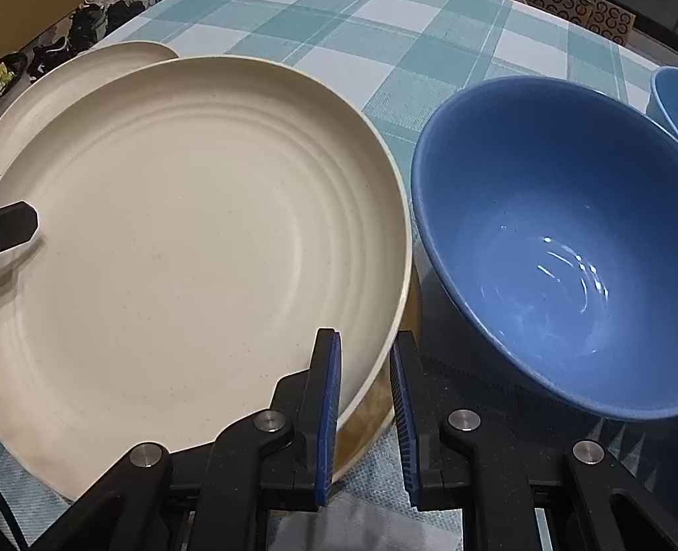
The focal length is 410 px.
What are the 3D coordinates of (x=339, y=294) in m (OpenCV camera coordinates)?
(0.000, 0.007, 0.147)

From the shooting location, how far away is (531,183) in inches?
7.95

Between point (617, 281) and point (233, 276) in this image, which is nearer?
point (233, 276)

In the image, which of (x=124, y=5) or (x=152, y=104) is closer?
(x=152, y=104)

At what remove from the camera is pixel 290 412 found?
84 mm

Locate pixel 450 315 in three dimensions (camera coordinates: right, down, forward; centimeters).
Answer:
(5.6, 2.1, 20.0)

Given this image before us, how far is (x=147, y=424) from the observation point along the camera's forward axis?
12.6 cm

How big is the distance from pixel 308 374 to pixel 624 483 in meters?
0.07

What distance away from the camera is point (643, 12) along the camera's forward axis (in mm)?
1108

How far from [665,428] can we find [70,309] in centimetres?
30.9

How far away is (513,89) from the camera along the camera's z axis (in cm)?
17.1

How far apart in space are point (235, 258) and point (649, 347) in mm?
195

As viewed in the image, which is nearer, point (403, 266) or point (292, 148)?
point (403, 266)

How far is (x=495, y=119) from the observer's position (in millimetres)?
176

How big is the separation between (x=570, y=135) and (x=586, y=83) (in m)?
0.21

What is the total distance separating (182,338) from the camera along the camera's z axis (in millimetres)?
144

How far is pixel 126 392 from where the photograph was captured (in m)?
0.13

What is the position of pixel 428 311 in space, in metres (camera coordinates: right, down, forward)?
(0.045, 0.018, 0.202)

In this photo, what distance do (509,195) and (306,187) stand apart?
0.11m

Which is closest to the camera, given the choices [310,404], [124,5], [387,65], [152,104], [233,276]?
[310,404]

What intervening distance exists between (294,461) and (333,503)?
0.11 meters

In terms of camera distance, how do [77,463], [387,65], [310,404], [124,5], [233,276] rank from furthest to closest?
1. [124,5]
2. [387,65]
3. [233,276]
4. [77,463]
5. [310,404]

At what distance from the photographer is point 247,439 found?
7.3cm
